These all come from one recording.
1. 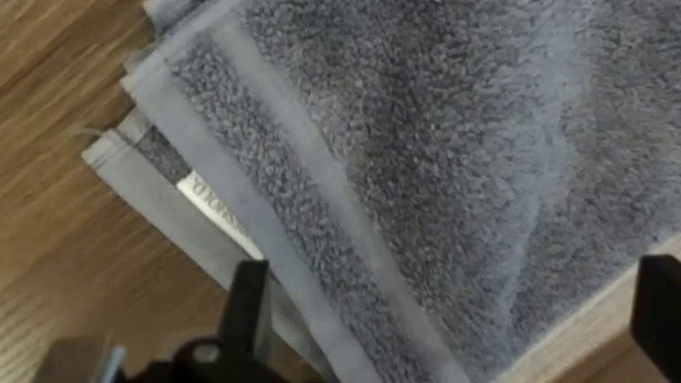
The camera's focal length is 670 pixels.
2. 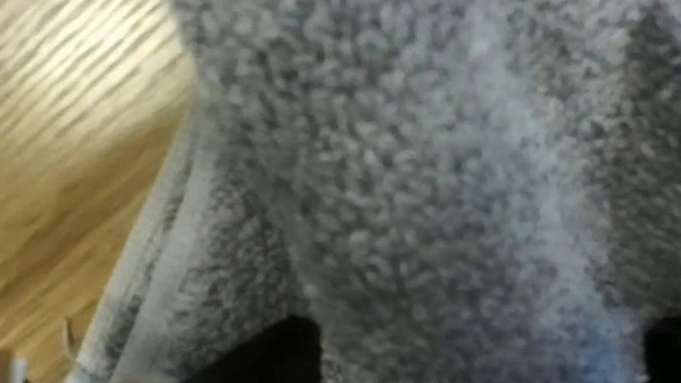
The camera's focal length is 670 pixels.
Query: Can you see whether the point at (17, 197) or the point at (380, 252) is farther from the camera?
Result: The point at (17, 197) is deeper.
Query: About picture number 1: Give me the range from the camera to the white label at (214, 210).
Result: That's 22.4 cm.
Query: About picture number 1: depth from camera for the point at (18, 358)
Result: I'd say 23.1 cm.
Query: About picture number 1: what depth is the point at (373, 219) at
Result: It's roughly 23.4 cm from the lens.
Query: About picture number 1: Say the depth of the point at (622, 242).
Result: It's about 25.5 cm away.
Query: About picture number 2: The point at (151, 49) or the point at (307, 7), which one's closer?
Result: The point at (307, 7), I think.
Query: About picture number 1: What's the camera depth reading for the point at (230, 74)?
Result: It's about 20.9 cm away.
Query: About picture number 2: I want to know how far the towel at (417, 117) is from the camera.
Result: It's 11.3 cm away.
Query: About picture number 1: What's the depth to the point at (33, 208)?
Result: That's 21.8 cm.
